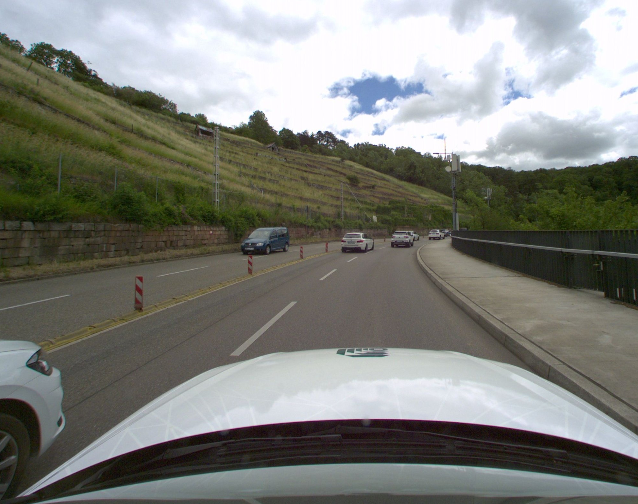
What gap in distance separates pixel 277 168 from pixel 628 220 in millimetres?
68621

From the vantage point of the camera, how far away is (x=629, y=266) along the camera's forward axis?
4.79 metres

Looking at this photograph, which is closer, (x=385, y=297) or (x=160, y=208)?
(x=385, y=297)

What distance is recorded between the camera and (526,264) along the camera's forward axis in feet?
28.0

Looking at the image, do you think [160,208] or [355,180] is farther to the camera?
[355,180]

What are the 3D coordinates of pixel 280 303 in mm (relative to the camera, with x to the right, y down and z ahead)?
(-787, 1088, 7005)

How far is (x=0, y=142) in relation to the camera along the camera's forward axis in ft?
43.9

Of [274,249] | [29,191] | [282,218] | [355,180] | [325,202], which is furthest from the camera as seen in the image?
[355,180]

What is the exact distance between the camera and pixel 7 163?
506 inches

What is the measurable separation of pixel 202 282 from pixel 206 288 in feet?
5.99

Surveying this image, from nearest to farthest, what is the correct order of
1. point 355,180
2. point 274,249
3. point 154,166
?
point 274,249 → point 154,166 → point 355,180

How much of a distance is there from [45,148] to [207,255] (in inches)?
334

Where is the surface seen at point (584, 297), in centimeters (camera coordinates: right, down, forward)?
(519, 88, 556)

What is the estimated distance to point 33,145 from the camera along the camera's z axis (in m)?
14.6

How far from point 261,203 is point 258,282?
86.9 feet

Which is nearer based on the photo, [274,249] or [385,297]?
[385,297]

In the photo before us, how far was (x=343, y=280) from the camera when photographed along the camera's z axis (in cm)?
1009

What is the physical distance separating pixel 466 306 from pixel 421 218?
246 feet

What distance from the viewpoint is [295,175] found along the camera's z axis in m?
69.9

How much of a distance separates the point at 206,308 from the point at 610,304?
24.8 feet

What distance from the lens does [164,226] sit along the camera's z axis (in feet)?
56.5

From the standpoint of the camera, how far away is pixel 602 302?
16.7 feet

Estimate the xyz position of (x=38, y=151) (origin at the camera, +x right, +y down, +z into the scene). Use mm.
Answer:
(-11865, -4339, 14769)
